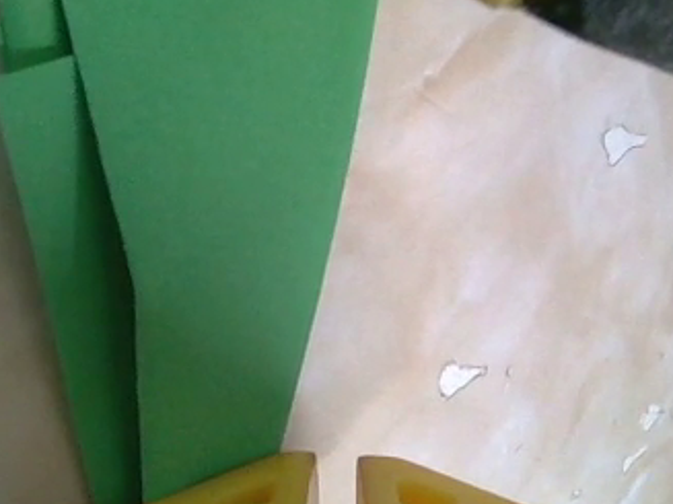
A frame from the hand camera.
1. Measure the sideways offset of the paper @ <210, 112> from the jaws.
left by 1.2 cm
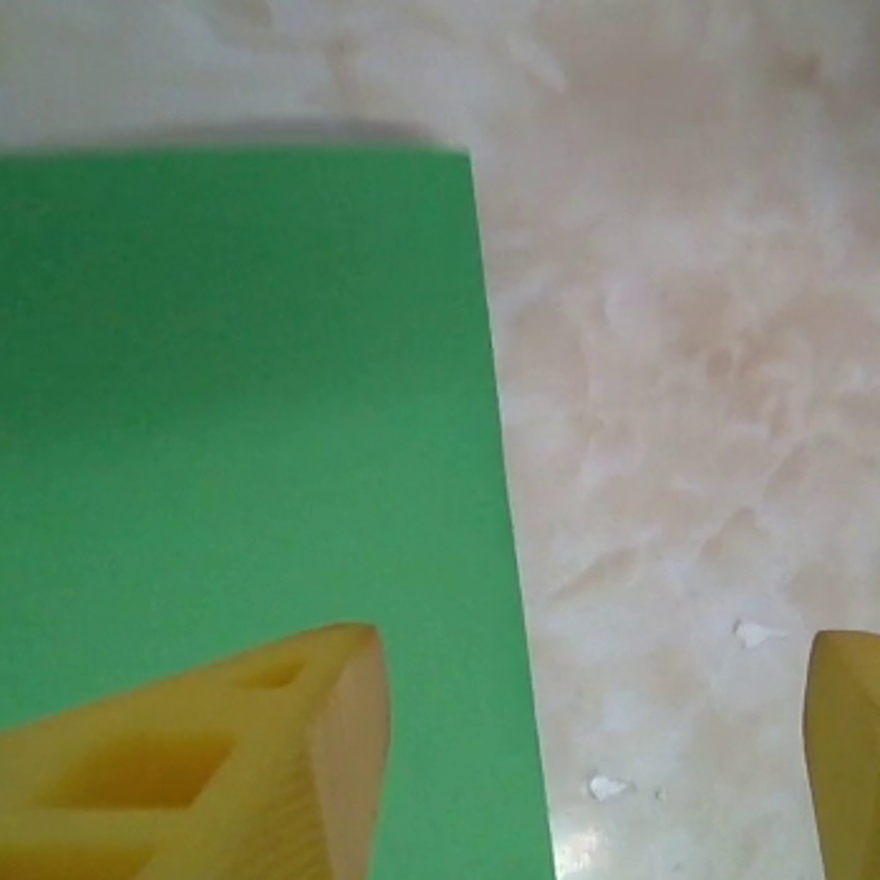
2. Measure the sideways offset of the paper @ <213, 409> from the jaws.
left by 7.3 cm
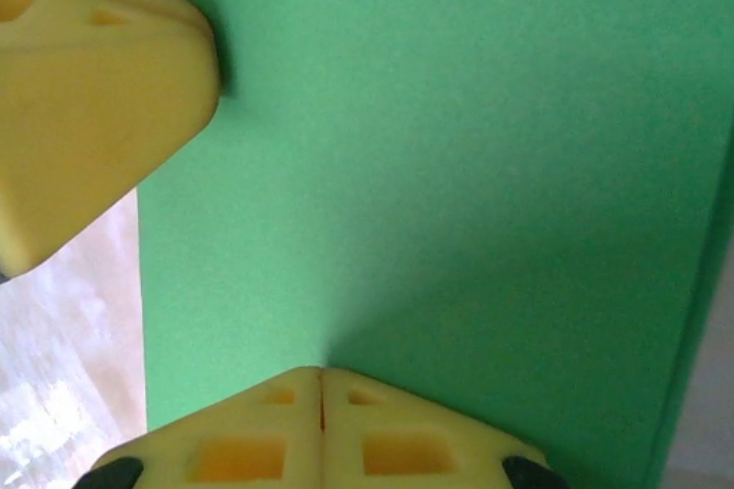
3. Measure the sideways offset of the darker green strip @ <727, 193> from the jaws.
right by 3.6 cm
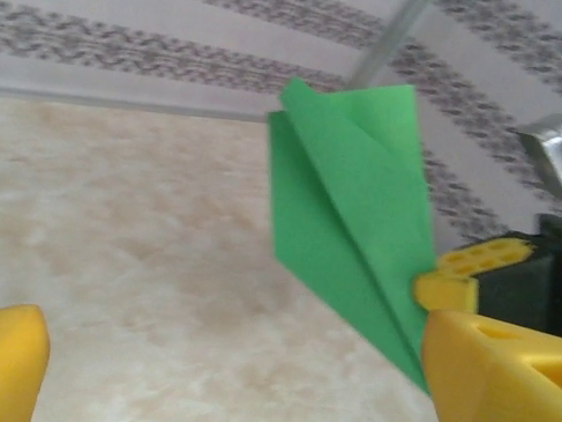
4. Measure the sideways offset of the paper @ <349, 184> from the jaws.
right by 6.7 cm
